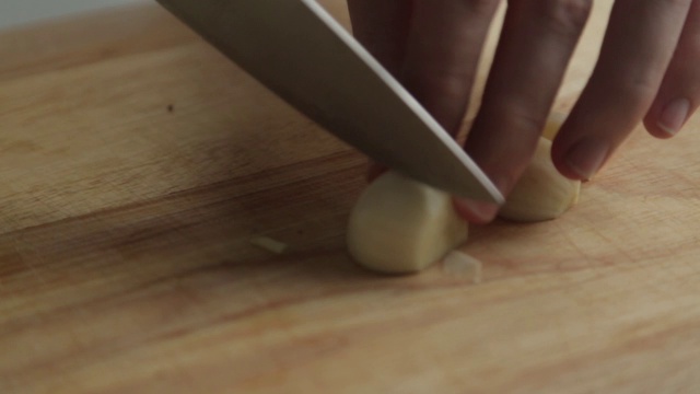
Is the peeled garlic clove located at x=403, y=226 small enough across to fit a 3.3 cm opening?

yes

